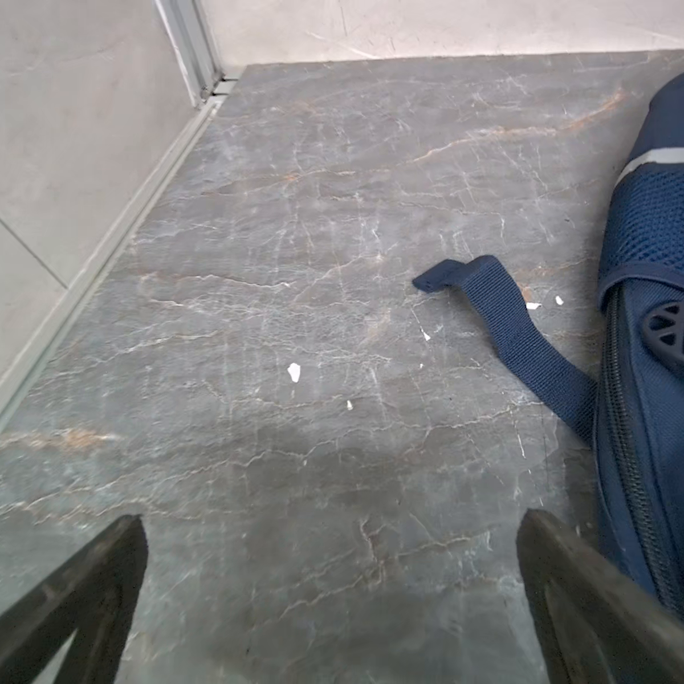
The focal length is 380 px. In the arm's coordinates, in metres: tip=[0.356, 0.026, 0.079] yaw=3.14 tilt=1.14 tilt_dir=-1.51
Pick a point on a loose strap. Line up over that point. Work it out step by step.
Loose strap: pixel (514, 331)
Where the gripper would land: (352, 585)
Gap right in the picture: about 0.087 m
Gap up in the picture: about 0.097 m
Picture right, in the arm's axes = (cos(yaw), sin(yaw)) = (cos(3.14), sin(3.14)) = (-1.000, 0.002)
Picture up, in the arm's axes = (-sin(yaw), cos(yaw)) = (-0.002, -1.000)
Move = gap right * picture right + gap up * picture up = 0.087 * (-1.000, 0.002) + 0.097 * (-0.002, -1.000) = (-0.087, -0.097) m
Target = tip + move = (0.356, 0.026) + (-0.087, -0.097) = (0.269, -0.071) m
Length of the move = sqrt((-0.087)^2 + (-0.097)^2) = 0.130 m
Lined up to begin with (within 0.02 m)? 0.130 >= 0.02, so no
